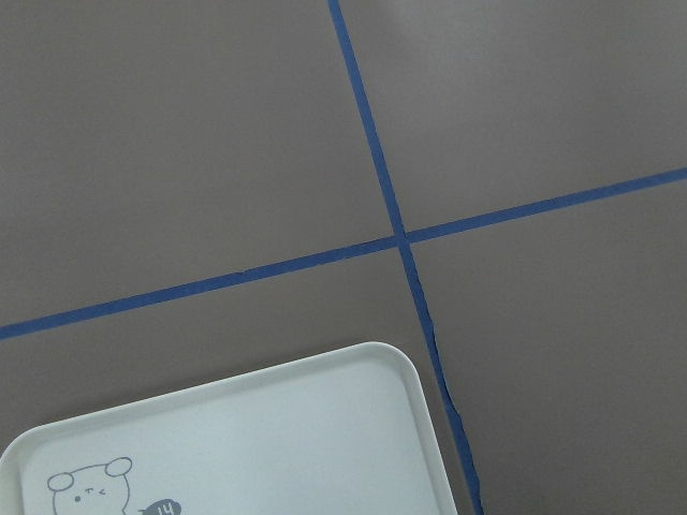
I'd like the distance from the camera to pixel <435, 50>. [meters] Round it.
Roughly 0.46m.

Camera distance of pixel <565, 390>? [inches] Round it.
Roughly 15in from the viewpoint.

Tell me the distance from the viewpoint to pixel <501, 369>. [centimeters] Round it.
About 39cm.

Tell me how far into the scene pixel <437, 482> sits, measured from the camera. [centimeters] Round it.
Pixel <437, 482> sits about 37cm away.

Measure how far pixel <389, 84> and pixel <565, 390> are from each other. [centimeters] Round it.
Estimated: 30cm.

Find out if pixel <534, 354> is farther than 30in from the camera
no

